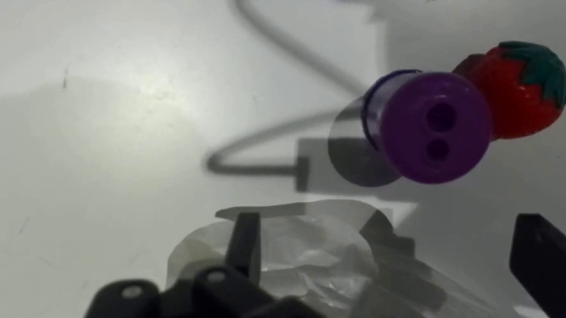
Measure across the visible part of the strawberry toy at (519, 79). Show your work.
Real span ≈ 4.3 cm
Opposite edges: (502, 42), (542, 130)
Span in the image = √((542 − 502)² + (130 − 42)²) = 97 px
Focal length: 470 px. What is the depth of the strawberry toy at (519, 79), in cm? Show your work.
Distance from the camera = focal length × real span ÷ span in the image = 470 × 4.3 ÷ 97 = 20.8 cm
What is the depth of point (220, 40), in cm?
23.3
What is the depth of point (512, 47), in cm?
20.8
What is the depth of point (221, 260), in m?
0.218
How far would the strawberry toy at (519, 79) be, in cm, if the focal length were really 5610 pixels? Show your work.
Distance from the camera = focal length × real span ÷ span in the image = 5610 × 4.3 ÷ 97 = 248.7 cm
